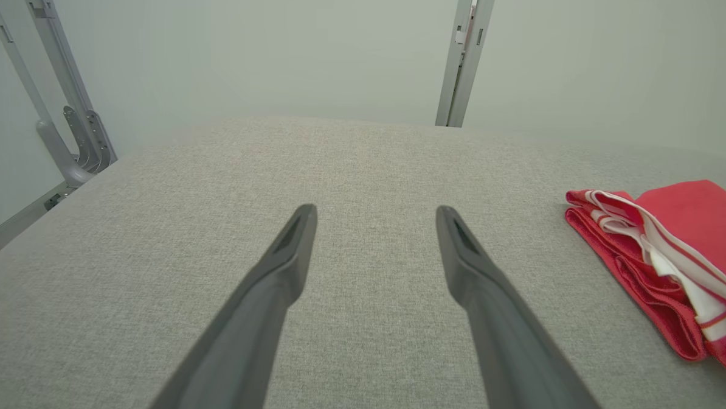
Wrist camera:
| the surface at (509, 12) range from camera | 65 cm |
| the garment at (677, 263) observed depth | 21 cm |
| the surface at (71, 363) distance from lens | 18 cm |
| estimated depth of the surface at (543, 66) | 71 cm |
